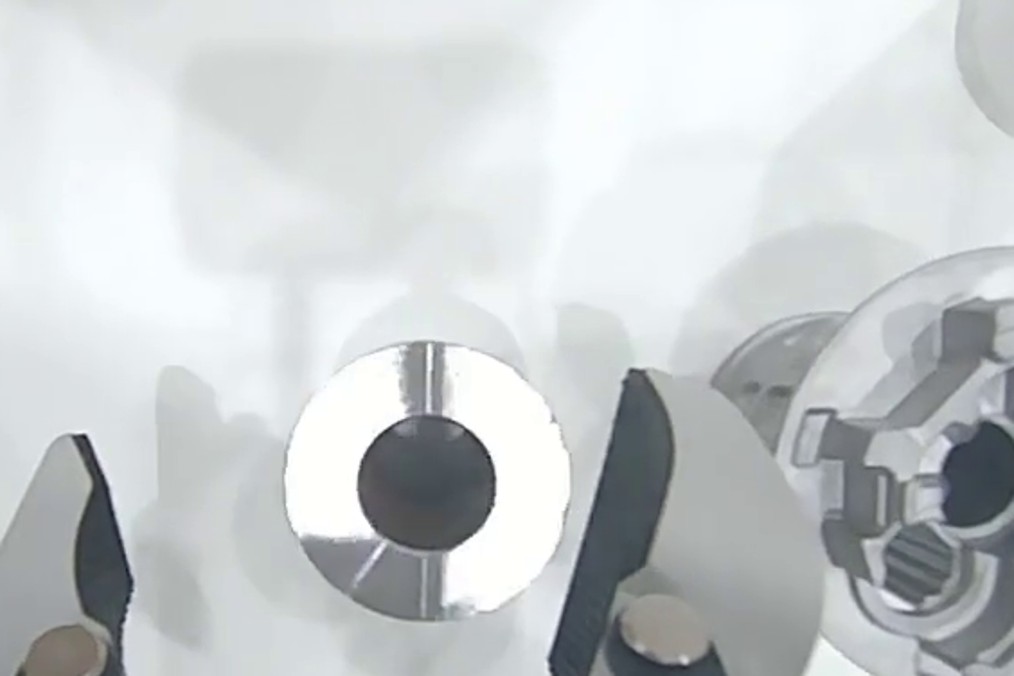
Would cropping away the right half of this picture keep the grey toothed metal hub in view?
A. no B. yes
A
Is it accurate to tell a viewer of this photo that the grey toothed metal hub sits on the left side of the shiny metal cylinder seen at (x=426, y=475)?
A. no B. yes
A
